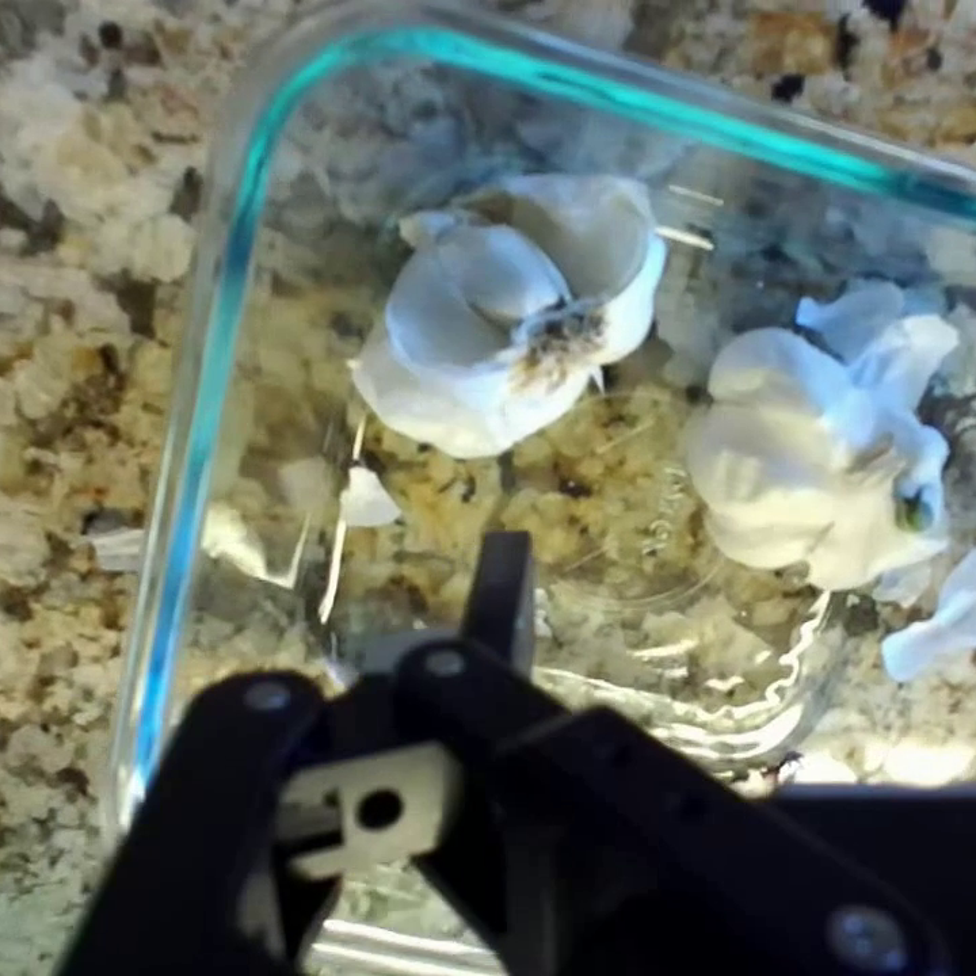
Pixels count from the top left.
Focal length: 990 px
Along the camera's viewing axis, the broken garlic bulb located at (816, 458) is 178 millimeters out.
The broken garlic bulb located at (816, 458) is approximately 47 millimeters in width.
